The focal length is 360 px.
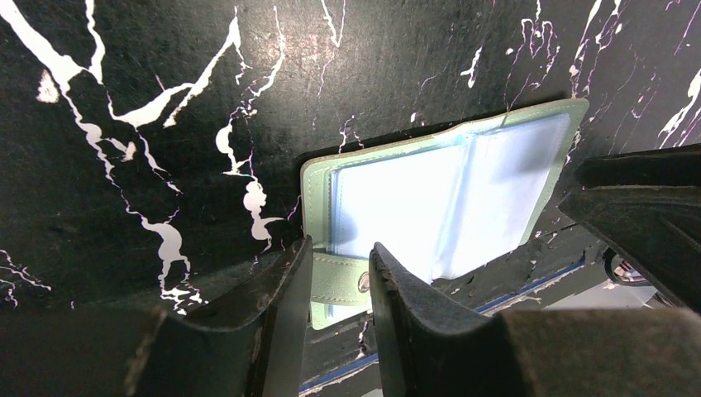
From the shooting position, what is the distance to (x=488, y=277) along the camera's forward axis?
274 mm

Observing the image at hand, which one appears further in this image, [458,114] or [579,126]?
[579,126]

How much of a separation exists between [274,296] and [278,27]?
7.5cm

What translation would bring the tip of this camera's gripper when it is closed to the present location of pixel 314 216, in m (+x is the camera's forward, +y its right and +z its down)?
(-0.005, -0.010, -0.012)

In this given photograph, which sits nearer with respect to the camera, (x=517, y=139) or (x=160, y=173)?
(x=160, y=173)

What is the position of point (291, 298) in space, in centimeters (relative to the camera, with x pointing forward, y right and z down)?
(9.3, -1.4, 2.5)

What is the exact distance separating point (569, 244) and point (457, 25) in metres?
0.26

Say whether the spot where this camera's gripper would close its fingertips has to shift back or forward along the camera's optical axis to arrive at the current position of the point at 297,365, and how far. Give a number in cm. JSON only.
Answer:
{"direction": "back", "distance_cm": 4.4}

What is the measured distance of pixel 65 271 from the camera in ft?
0.38

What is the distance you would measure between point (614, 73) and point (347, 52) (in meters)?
0.17

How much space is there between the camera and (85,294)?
124 mm

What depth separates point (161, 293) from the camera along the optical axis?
0.14 meters

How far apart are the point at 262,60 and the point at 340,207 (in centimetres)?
6.5

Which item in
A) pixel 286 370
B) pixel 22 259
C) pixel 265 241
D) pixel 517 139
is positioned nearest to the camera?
pixel 286 370

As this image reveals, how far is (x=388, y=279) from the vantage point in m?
0.10

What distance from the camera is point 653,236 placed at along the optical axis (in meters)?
0.15

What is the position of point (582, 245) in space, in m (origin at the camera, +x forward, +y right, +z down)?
(0.326, 0.219, 0.040)

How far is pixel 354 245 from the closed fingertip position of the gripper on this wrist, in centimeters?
1.6

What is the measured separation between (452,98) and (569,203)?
0.08 m

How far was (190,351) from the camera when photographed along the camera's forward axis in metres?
0.04

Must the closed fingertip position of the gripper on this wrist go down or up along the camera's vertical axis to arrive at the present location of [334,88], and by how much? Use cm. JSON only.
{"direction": "up", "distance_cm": 5.7}

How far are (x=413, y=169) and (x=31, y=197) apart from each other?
0.13 meters

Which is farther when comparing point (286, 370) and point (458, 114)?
point (458, 114)

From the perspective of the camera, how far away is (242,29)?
99mm

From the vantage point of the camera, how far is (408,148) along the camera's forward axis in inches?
5.91

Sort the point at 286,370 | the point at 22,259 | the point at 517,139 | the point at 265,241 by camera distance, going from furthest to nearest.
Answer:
the point at 517,139
the point at 265,241
the point at 22,259
the point at 286,370

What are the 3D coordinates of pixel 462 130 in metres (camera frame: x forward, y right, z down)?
(0.159, 0.053, -0.032)
